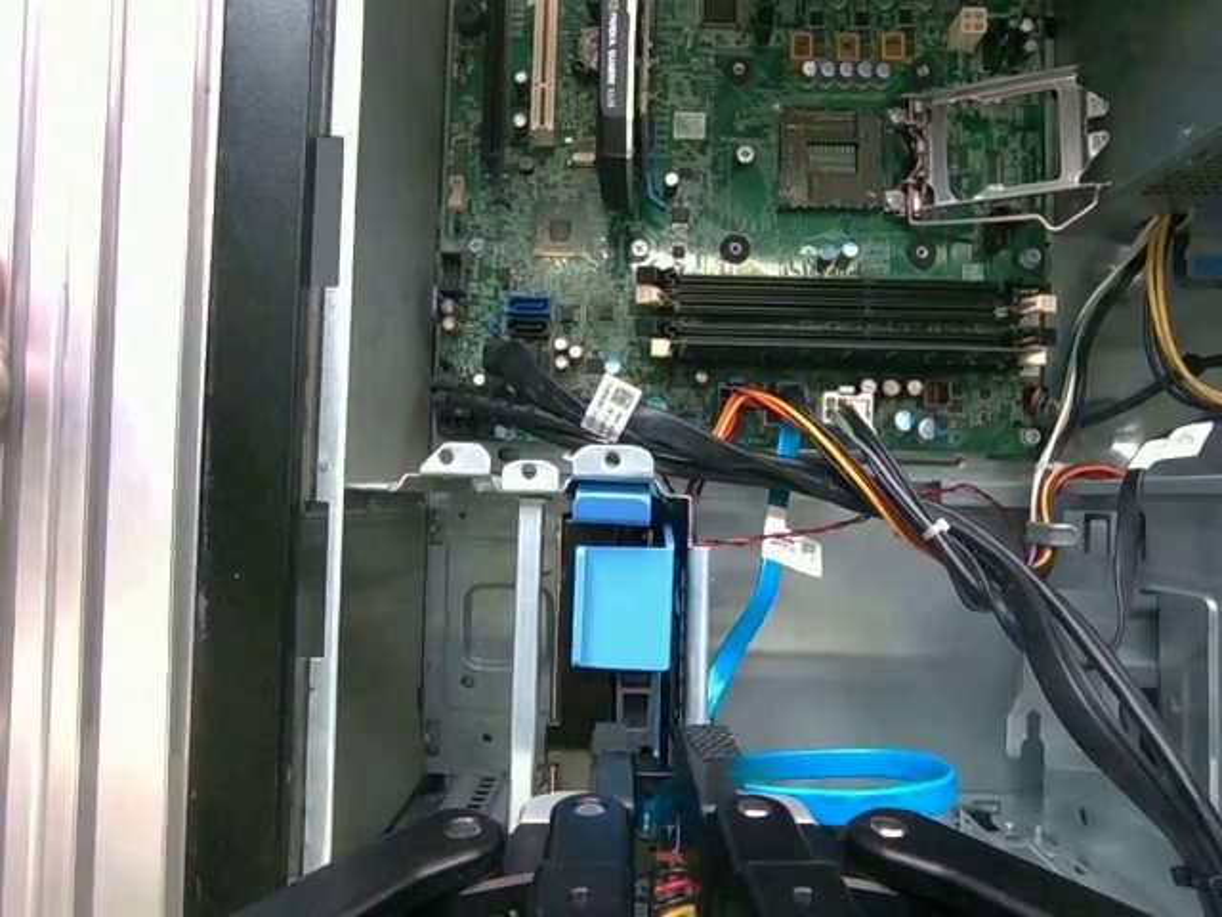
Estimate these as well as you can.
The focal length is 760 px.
(1) The blue latch — how wide is it in reality?
Solution: 2.2 cm.
(2) If I'm looking through this camera, how far away is the blue latch?
Solution: 16.3 cm.
